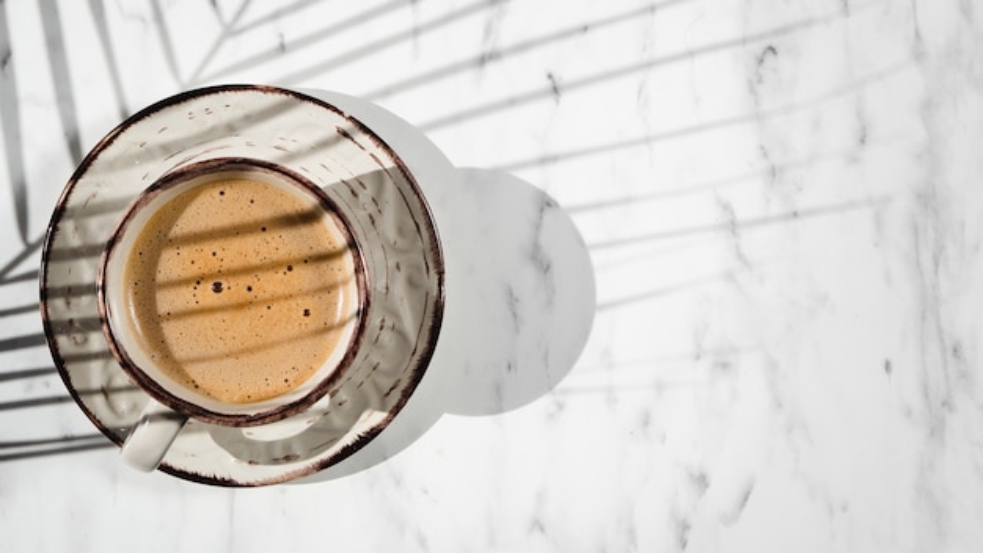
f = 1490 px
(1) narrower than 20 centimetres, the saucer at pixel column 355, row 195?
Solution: Yes
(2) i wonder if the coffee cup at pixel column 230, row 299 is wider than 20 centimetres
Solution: No
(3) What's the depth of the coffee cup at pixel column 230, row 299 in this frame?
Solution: 53.4 centimetres
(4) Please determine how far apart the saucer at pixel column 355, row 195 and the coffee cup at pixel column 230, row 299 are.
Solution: 5.9 centimetres
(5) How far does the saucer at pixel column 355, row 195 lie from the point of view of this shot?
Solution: 54.6 centimetres
